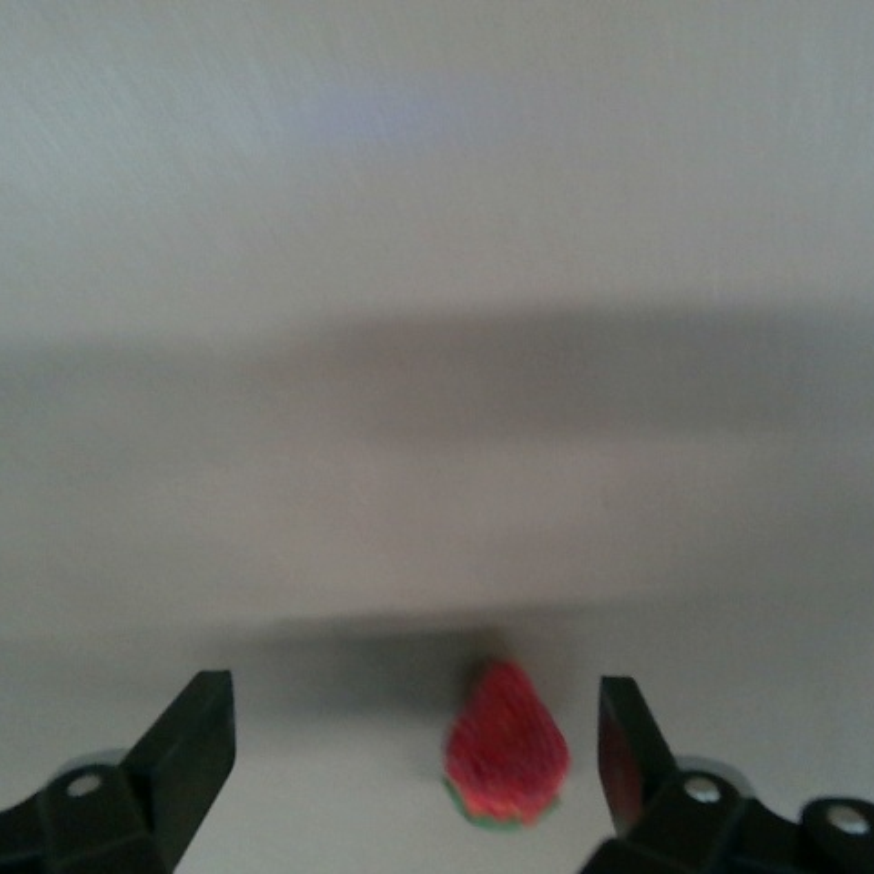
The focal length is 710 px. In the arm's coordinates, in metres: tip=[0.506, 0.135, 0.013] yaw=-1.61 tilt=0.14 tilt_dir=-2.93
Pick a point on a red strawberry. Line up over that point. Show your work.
Red strawberry: at (507, 756)
Spot straight below the gripper: (423, 655)
Error right in the picture: about 0.021 m
Error up in the picture: about -0.017 m
Picture right, in the arm's axes = (cos(yaw), sin(yaw)) = (cos(-1.61), sin(-1.61)) = (-0.039, -0.999)
Picture up, in the arm's axes = (-sin(yaw), cos(yaw)) = (0.999, -0.039)
Move = error right * picture right + error up * picture up = 0.021 * (-0.039, -0.999) + (-0.017) * (0.999, -0.039) = (-0.018, -0.020) m
Target = tip + move = (0.506, 0.135) + (-0.018, -0.020) = (0.488, 0.115) m
Length of the move = sqrt((-0.018)^2 + (-0.020)^2) = 0.027 m
Already lined up (within 0.02 m)? 0.027 >= 0.02, so no
